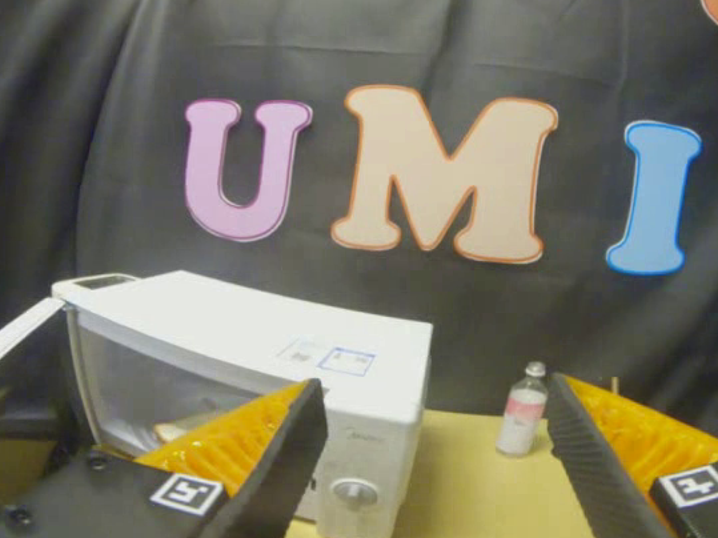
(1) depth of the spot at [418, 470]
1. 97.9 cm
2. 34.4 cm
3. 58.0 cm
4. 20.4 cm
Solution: 3
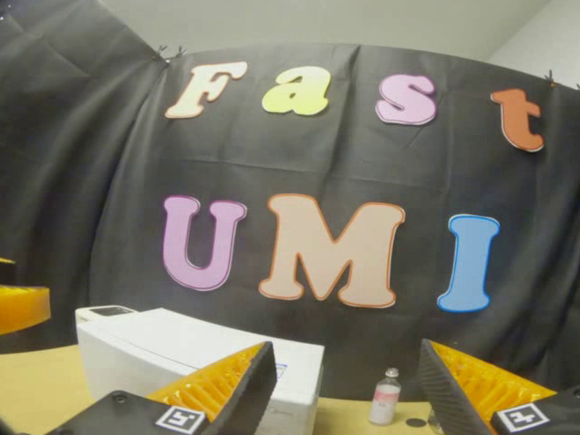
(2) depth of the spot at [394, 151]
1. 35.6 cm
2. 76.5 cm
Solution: 2
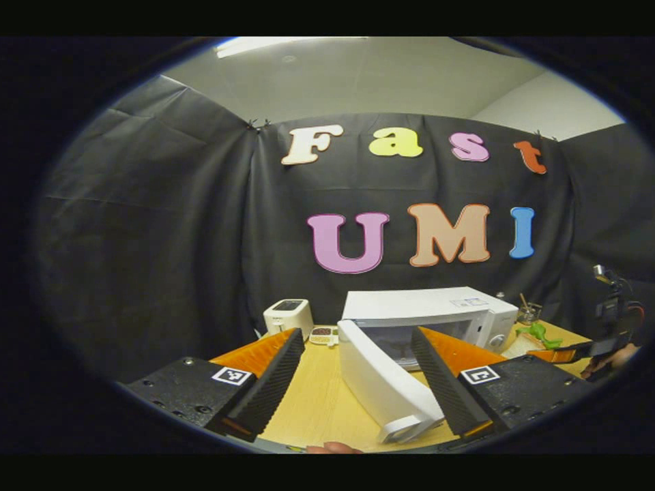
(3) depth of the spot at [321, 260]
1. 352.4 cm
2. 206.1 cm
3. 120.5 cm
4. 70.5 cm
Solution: 4
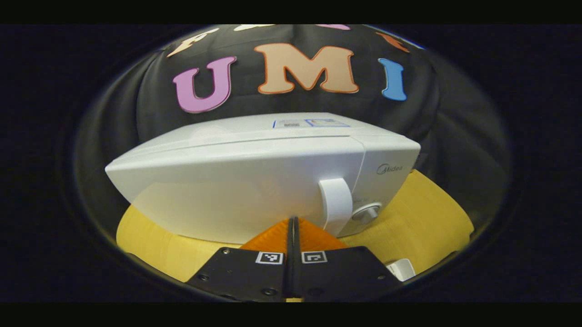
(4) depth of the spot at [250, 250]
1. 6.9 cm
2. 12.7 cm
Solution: 1
